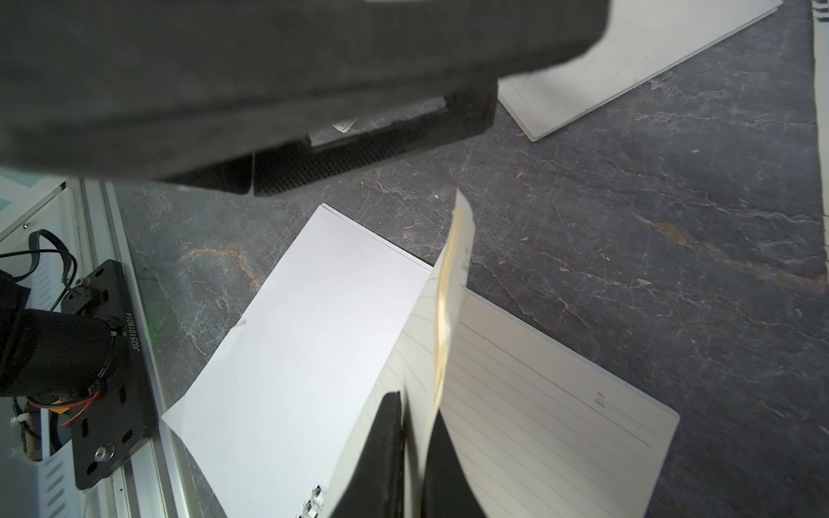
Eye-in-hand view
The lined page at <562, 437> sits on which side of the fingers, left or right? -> right
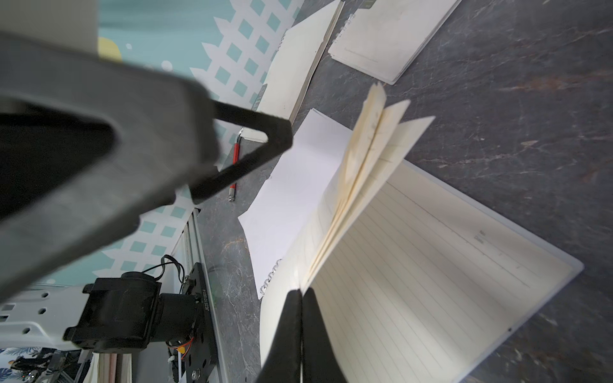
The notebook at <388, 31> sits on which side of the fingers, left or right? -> right
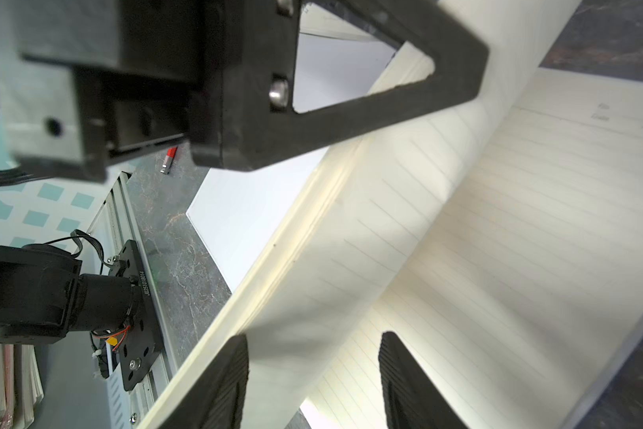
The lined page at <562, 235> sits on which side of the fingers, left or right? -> right
